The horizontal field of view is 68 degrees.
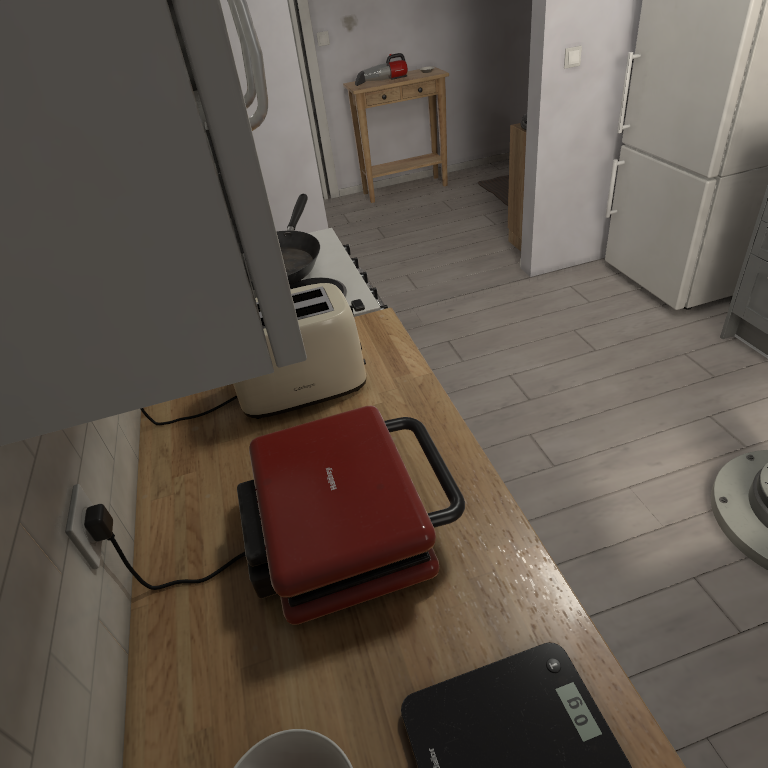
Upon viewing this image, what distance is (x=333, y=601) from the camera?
782 millimetres

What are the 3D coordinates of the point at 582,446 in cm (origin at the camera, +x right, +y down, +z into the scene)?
(77.3, 24.3, 222.3)

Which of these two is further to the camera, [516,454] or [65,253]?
[516,454]

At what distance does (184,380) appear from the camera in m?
0.313

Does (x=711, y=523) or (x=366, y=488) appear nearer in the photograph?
(x=366, y=488)

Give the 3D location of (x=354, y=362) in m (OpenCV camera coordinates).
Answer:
(-0.059, -0.043, 1.146)

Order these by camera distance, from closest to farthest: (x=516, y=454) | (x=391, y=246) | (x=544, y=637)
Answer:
(x=544, y=637)
(x=516, y=454)
(x=391, y=246)

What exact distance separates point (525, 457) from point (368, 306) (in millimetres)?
1075

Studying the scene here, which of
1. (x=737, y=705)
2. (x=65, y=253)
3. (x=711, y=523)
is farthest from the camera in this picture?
(x=711, y=523)

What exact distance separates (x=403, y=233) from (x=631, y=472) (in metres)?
2.394

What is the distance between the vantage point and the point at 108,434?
3.194ft

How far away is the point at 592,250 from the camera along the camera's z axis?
329.0 cm

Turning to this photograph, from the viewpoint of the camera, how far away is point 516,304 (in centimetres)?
306.2

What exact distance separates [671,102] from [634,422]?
139.7 cm

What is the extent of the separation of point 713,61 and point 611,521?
1.804m

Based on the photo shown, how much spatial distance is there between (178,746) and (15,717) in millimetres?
250

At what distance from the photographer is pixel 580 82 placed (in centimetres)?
269.2

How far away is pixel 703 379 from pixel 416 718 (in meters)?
2.249

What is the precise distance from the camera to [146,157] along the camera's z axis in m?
0.244

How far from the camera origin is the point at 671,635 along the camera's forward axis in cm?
162.9

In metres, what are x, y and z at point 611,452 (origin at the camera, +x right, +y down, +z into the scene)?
(0.870, 0.262, 2.183)

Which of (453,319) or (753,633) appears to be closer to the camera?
(753,633)

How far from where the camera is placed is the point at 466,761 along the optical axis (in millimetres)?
638
